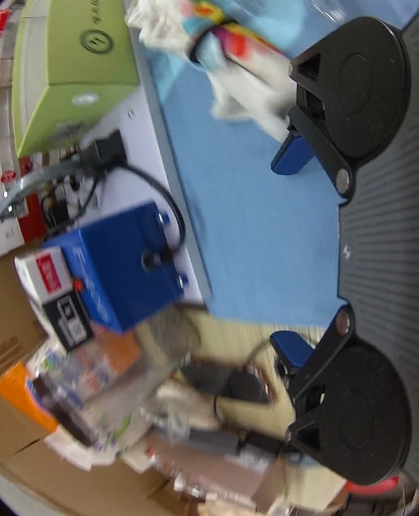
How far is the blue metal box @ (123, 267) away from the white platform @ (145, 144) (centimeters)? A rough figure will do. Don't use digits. eleven centimetres
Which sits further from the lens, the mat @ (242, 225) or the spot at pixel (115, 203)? the spot at pixel (115, 203)
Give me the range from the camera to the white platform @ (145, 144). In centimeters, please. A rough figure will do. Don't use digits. nineteen centimetres
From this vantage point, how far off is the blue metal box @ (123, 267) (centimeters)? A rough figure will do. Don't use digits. eighteen centimetres
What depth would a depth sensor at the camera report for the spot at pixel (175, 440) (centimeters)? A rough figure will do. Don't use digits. twenty-seven centimetres
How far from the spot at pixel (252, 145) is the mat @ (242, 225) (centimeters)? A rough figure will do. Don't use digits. six centimetres
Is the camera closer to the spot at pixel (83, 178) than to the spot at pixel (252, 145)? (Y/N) N
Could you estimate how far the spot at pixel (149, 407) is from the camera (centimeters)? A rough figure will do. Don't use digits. thirty-two centimetres
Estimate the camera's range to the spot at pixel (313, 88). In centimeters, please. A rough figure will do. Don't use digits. six centimetres
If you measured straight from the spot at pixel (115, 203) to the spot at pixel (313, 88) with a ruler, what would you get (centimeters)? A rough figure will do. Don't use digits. twenty-three centimetres
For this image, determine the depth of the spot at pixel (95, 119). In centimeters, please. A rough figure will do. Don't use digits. twenty-one centimetres
